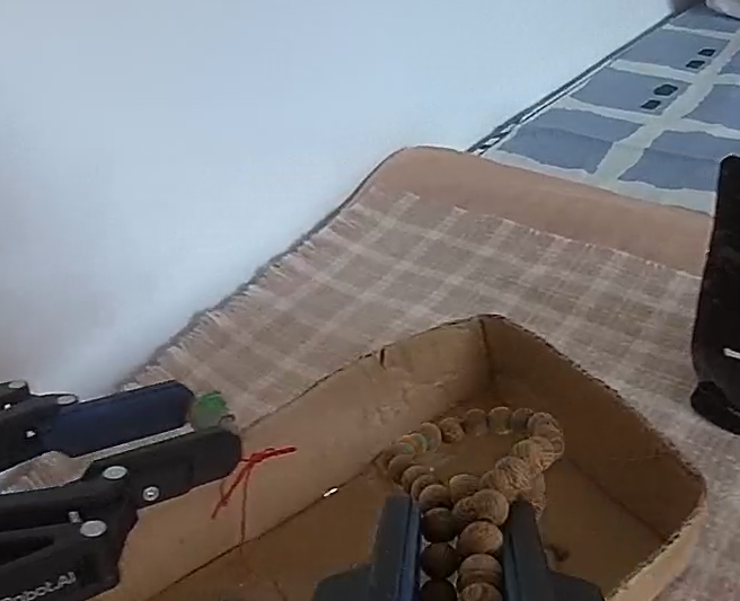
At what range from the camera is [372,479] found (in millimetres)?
364

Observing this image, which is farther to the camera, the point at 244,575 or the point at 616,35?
the point at 616,35

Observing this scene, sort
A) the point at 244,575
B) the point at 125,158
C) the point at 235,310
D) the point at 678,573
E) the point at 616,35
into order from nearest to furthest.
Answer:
the point at 678,573
the point at 244,575
the point at 125,158
the point at 235,310
the point at 616,35

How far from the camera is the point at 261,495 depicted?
13.62 inches

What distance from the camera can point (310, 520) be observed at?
35.3 cm

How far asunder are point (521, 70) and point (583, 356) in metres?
0.448

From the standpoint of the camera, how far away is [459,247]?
52.5cm

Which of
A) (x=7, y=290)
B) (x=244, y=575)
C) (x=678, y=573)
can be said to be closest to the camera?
(x=678, y=573)

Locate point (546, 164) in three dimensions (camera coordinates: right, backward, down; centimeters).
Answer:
(16.6, -63.6, -13.1)

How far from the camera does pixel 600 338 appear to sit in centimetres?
41.6

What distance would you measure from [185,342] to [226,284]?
0.068 m

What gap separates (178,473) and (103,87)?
1.021 feet

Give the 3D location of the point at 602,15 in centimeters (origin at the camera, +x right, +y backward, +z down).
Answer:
(30.0, -83.2, -38.5)

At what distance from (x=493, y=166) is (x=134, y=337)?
1.090 ft

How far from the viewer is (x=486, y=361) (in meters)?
0.381

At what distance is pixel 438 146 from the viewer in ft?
2.233

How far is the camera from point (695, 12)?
953mm

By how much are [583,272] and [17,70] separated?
401 millimetres

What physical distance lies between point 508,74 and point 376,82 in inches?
8.01

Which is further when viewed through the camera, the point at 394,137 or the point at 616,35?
the point at 616,35

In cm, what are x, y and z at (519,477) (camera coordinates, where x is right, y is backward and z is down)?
(2.6, -11.8, 3.1)

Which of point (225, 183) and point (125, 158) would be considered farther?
point (225, 183)

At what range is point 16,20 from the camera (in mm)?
363
